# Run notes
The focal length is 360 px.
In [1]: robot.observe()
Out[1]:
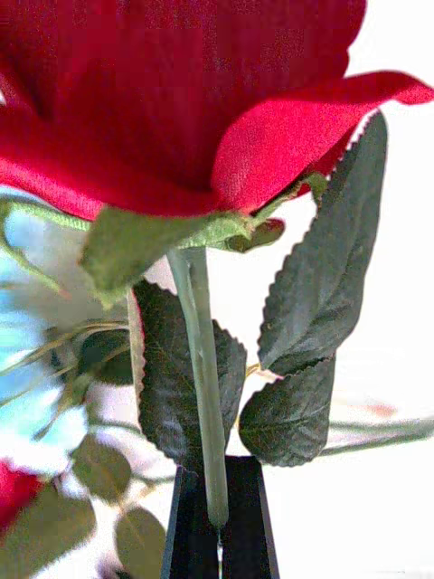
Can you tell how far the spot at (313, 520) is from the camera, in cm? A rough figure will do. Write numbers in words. Twenty-eight centimetres
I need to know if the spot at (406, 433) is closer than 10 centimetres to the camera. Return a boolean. False
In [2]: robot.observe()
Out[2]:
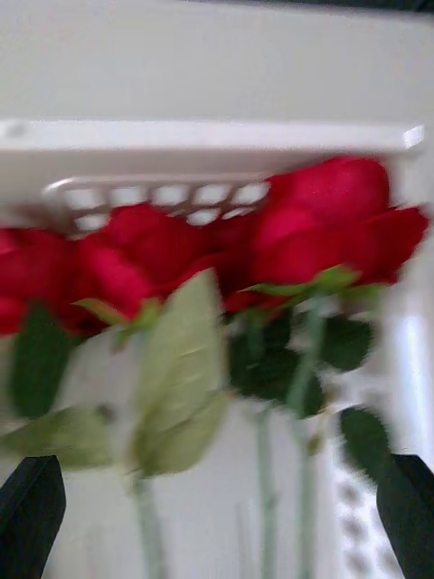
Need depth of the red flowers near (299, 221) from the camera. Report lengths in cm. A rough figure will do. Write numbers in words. Eighteen centimetres
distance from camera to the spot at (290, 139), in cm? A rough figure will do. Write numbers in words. Eighteen centimetres
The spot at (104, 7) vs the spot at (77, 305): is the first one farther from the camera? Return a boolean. True
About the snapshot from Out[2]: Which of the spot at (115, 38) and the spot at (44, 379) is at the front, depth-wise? The spot at (44, 379)
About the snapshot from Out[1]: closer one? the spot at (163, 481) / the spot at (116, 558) The spot at (163, 481)
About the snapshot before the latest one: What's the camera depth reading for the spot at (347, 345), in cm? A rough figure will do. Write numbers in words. Twenty-one centimetres
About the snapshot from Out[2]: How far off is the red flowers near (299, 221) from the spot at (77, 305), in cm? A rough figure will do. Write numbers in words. Thirteen centimetres
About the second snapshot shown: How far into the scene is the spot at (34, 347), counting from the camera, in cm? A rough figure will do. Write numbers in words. Nineteen centimetres
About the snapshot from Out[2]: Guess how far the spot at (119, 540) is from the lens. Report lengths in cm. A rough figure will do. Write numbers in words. Twenty-five centimetres
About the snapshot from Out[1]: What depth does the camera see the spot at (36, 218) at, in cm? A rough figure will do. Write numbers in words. Twenty centimetres
